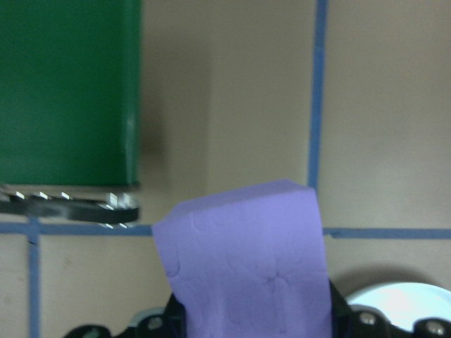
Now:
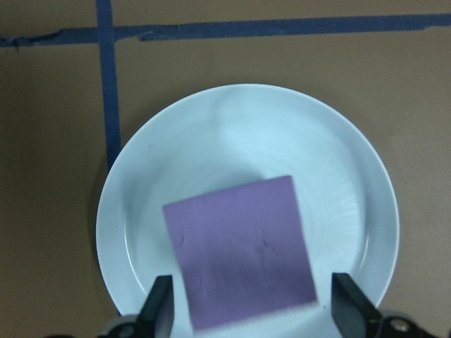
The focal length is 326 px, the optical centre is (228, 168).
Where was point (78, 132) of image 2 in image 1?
hidden
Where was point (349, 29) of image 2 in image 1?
out of view
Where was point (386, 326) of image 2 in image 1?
on the gripper
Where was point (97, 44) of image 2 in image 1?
hidden
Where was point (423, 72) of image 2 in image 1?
out of view
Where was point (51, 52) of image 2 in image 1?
hidden
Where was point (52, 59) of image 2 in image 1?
hidden
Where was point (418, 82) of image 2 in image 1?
out of view
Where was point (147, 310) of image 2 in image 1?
on the gripper
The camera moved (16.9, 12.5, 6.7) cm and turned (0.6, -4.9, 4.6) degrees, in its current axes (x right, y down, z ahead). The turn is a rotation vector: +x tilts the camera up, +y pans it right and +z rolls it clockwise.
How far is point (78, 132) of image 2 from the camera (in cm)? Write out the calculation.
Same point in image 1: hidden, so can't triangulate
Depth by eye: about 22.7 cm
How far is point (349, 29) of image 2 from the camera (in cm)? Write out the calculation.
Same point in image 1: out of view, so can't triangulate
Depth by eye: about 22.4 cm
